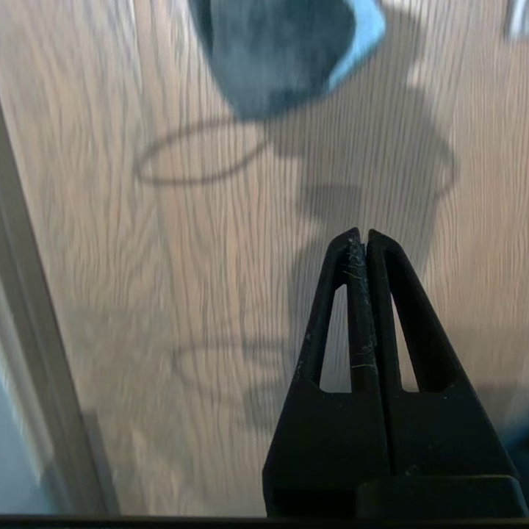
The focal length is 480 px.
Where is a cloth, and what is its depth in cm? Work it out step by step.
Location: (279, 51)
Edges: (207, 60), (365, 60)
Apparent size = 365 - 207 = 158 px
Real size: about 12.0 cm
Distance = focal length * real size / apparent size = 480 * 12.0 / 158 = 36.5 cm
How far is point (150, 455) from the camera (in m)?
0.597
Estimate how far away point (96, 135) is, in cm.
40.2
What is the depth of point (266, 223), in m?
0.448
